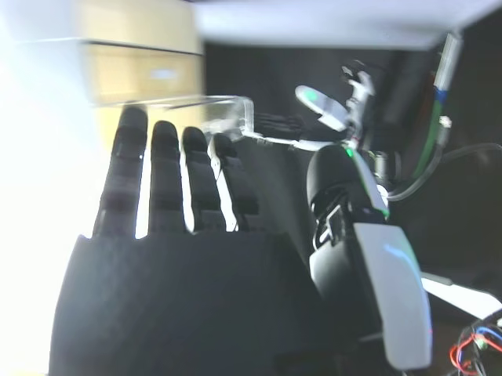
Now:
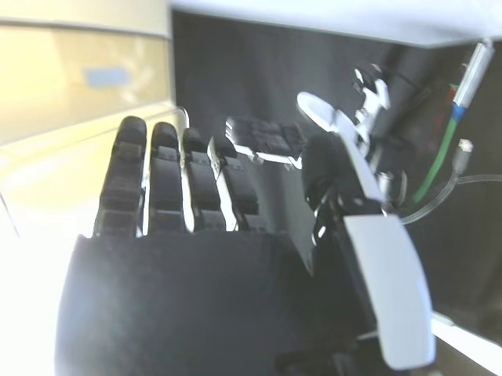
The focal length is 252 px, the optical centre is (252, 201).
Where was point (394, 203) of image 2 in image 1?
[393, 181]
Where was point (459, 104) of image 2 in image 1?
[440, 88]
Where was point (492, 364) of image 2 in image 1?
[485, 313]
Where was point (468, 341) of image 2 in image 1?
[465, 297]
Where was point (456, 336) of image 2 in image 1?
[455, 293]
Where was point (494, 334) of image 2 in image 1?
[490, 289]
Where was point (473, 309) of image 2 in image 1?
[473, 272]
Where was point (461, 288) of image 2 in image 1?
[461, 254]
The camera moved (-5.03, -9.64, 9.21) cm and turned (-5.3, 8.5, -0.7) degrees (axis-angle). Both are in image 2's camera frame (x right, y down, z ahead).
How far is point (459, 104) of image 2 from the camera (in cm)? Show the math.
In image 1: (440, 88)
Lens distortion: too large to triangulate
Depth ≈ 38.0 cm
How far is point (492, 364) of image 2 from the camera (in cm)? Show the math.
In image 1: (485, 313)
Lens distortion: too large to triangulate
Depth ≈ 33.2 cm
